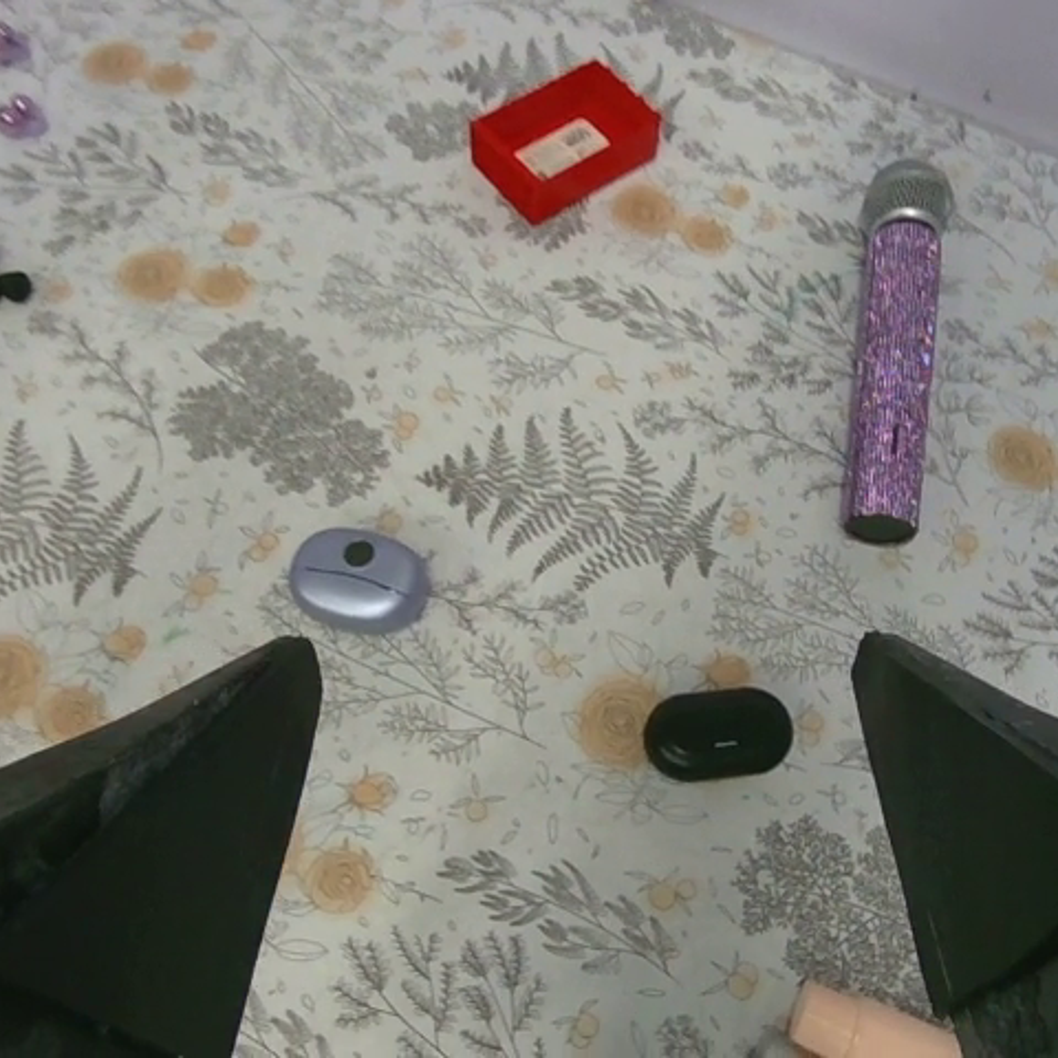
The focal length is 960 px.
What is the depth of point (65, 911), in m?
0.08
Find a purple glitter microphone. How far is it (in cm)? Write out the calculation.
Position in the image: (909, 192)
Edges: (858, 348), (932, 356)
Apparent size = sqrt((932 - 858)**2 + (356 - 348)**2) = 74 px
Real size ~ 3.8 cm
Depth = focal length * real size / apparent size = 960 * 3.8 / 74 = 49.3 cm
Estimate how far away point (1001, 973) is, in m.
0.10
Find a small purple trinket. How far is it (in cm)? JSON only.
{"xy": [20, 120], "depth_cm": 57.9}
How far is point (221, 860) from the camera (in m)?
0.11
